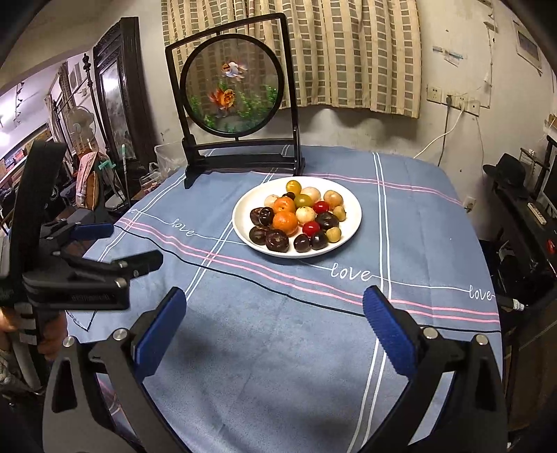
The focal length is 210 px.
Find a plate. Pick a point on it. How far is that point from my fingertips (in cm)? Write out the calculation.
Where the fingertips would meet: at (277, 286), depth ≈ 12.9 cm
Plate: at (254, 199), depth ≈ 48.8 cm
Forward = object depth - fingertip depth = 48.8 - 12.9 = 35.9 cm
Right of the fingertips ≈ -5.1 cm
Down from the fingertips ≈ -10.2 cm
Distance = √(forward² + right² + down²) = √(35.9² + (-5.1)² + (-10.2)²) = 37.7 cm
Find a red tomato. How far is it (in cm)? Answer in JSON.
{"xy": [310, 228], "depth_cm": 37.6}
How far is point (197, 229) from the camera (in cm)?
45.6
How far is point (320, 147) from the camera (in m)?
0.70
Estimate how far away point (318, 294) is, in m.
0.31
